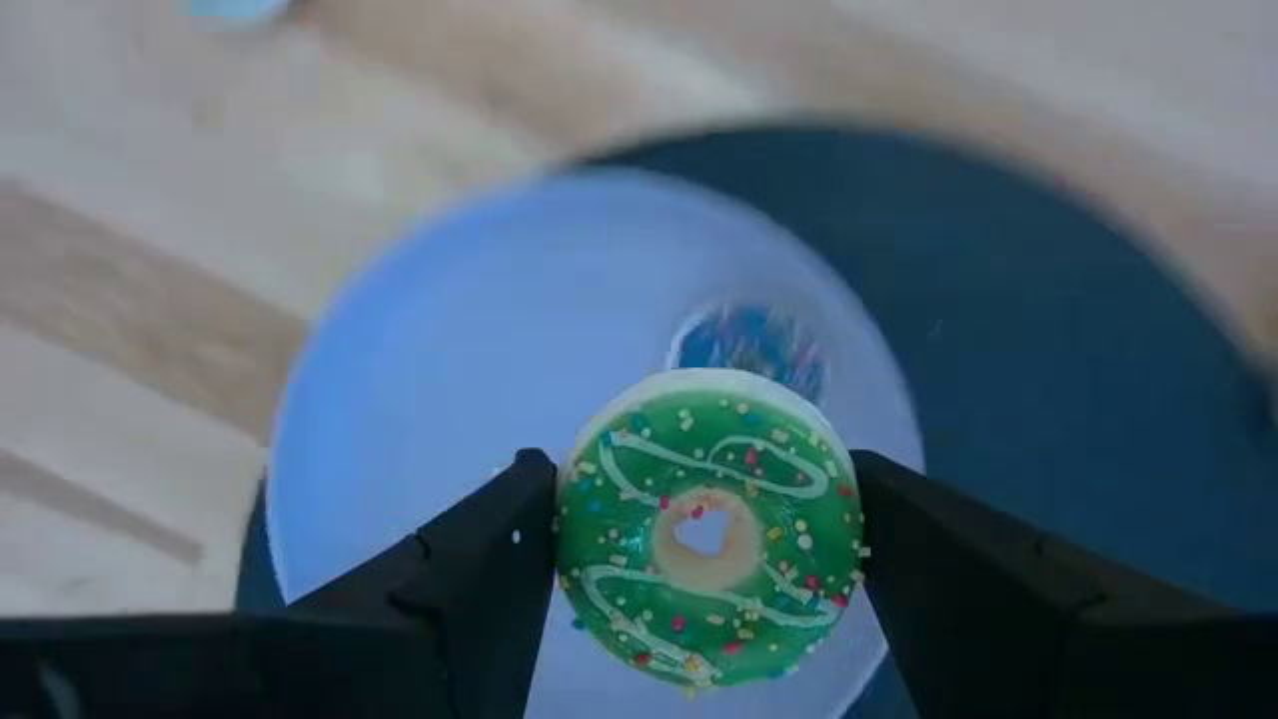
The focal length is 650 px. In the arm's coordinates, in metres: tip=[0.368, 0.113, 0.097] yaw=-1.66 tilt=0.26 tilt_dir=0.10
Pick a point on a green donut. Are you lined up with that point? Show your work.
Green donut: pixel (707, 524)
Spot straight below the gripper: (700, 472)
Error right in the image ≈ 0.000 m
Error up in the image ≈ 0.000 m
Image right, in the arm's axes = (cos(yaw), sin(yaw)) = (cos(-1.66), sin(-1.66)) = (-0.089, -0.996)
Image up, in the arm's axes = (-sin(yaw), cos(yaw)) = (0.996, -0.089)
Move = error right × image right + error up × image up = 0.000 × (-0.089, -0.996) + 0.000 × (0.996, -0.089) = (0.000, 0.000) m
Target = tip + move = (0.368, 0.113) + (0.000, 0.000) = (0.368, 0.113) m
Length of the move = √(0.000² + 0.000²) = 0.000 m
Lined up (within 0.02 m)? 0.000 < 0.02, so yes
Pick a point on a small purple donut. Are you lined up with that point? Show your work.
Small purple donut: pixel (753, 344)
Spot straight below the gripper: (700, 472)
Error right in the image ≈ 0.019 m
Error up in the image ≈ 0.016 m
Image right, in the arm's axes = (cos(yaw), sin(yaw)) = (cos(-1.66), sin(-1.66)) = (-0.089, -0.996)
Image up, in the arm's axes = (-sin(yaw), cos(yaw)) = (0.996, -0.089)
Move = error right × image right + error up × image up = 0.019 × (-0.089, -0.996) + 0.016 × (0.996, -0.089) = (0.014, -0.020) m
Target = tip + move = (0.368, 0.113) + (0.014, -0.020) = (0.382, 0.093) m
Length of the move = √(0.014² + (-0.020)²) = 0.024 m
Lined up (within 0.02 m)? 0.024 ≥ 0.02, so no
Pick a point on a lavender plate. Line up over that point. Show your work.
Lavender plate: pixel (442, 380)
Spot straight below the gripper: (700, 472)
Error right in the image ≈ -0.077 m
Error up in the image ≈ 0.002 m
Image right, in the arm's axes = (cos(yaw), sin(yaw)) = (cos(-1.66), sin(-1.66)) = (-0.089, -0.996)
Image up, in the arm's axes = (-sin(yaw), cos(yaw)) = (0.996, -0.089)
Move = error right × image right + error up × image up = -0.077 × (-0.089, -0.996) + 0.002 × (0.996, -0.089) = (0.009, 0.077) m
Target = tip + move = (0.368, 0.113) + (0.009, 0.077) = (0.377, 0.190) m
Length of the move = √(0.009² + 0.077²) = 0.078 m
Already lined up (within 0.02 m)? 0.078 ≥ 0.02, so no
